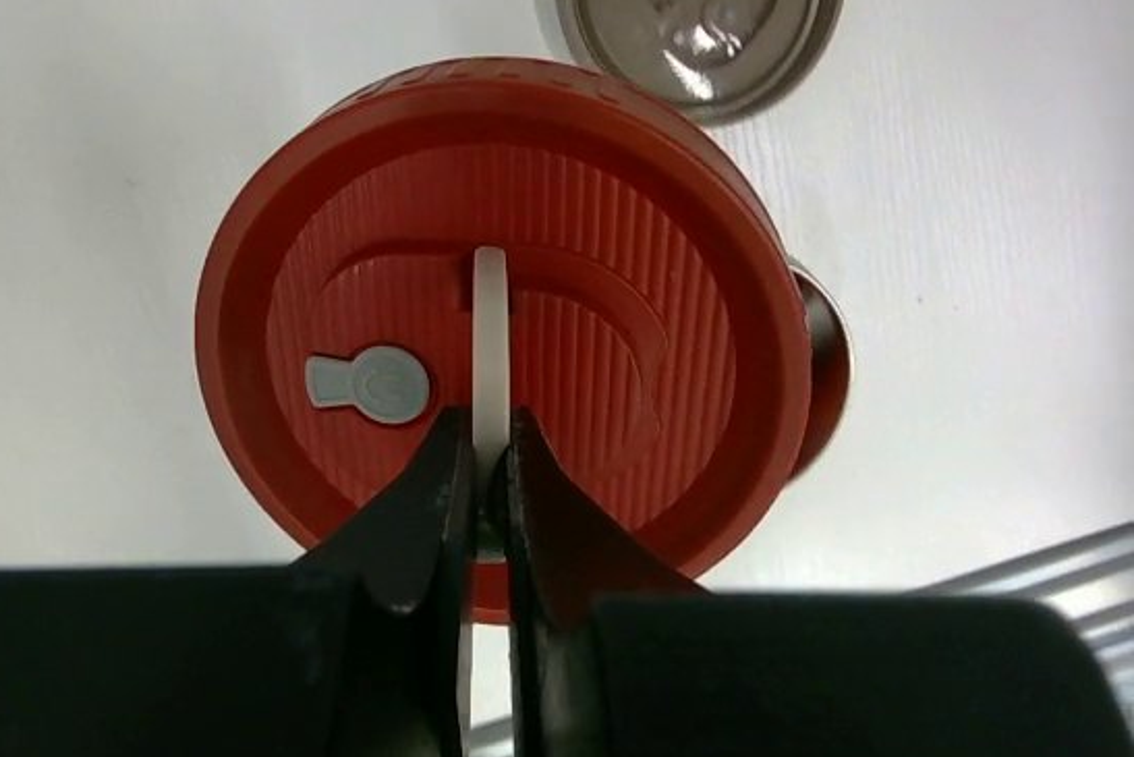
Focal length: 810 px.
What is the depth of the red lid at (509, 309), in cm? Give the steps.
True span ≈ 10.9 cm
Endpoints: (201, 285), (806, 333)
Span in pixels = √((806 − 201)² + (333 − 285)²) = 607 px
Distance from the camera = focal length × true span ÷ span in pixels = 810 × 10.9 ÷ 607 = 14.5 cm
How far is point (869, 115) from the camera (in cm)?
35.9
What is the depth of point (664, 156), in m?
0.131
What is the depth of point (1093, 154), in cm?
37.5
